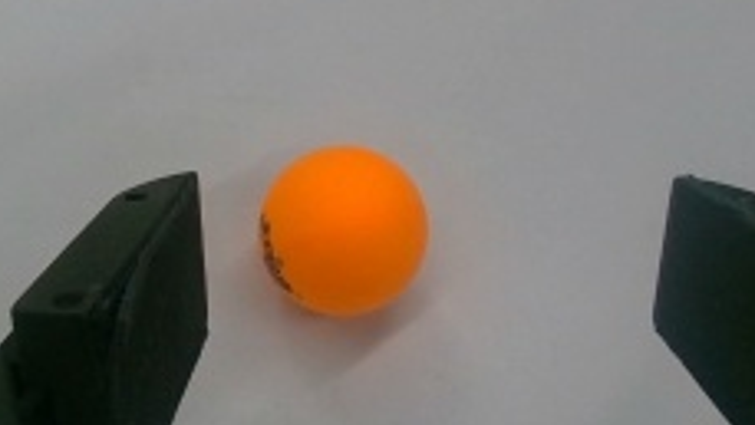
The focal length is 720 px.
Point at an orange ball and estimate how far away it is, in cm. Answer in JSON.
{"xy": [344, 228], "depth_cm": 15.8}
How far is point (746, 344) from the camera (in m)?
0.085
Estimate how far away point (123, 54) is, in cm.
21.2
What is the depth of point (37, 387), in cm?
6.9
